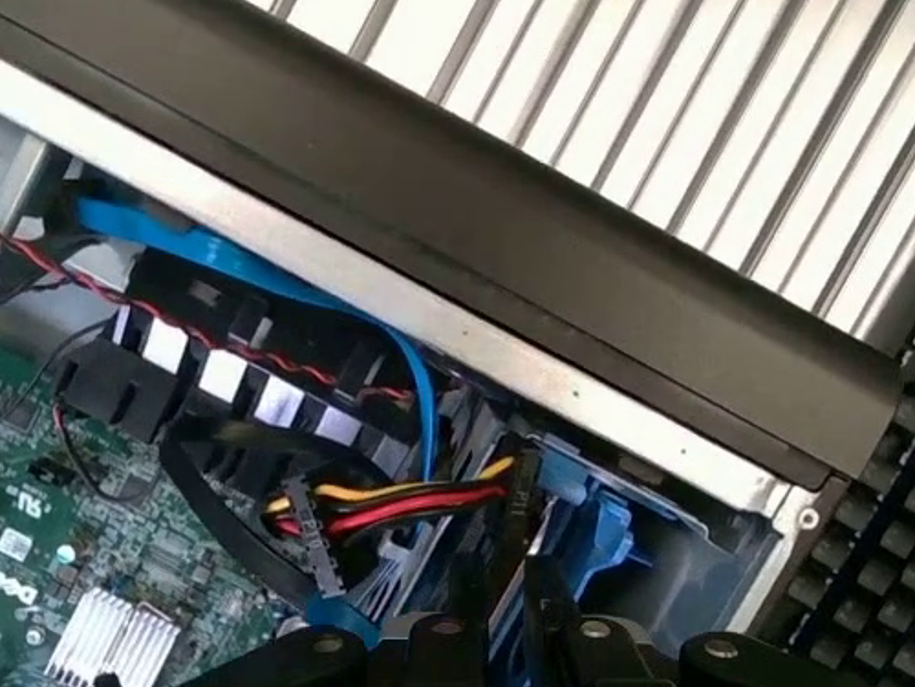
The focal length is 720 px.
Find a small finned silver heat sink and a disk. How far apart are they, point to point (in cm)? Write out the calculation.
Small finned silver heat sink: at (116, 634), depth ≈ 31.2 cm
Disk: at (602, 537), depth ≈ 19.7 cm
Offset across the image ≈ 20.0 cm
Depth offset = 31.2 - 19.7 = 11.5 cm
Distance = √(offset across the image² + depth offset²) = √(20.0² + 11.5²) = 23.1 cm
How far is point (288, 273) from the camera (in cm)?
16.6
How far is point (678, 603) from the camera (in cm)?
20.6
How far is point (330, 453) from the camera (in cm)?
22.7
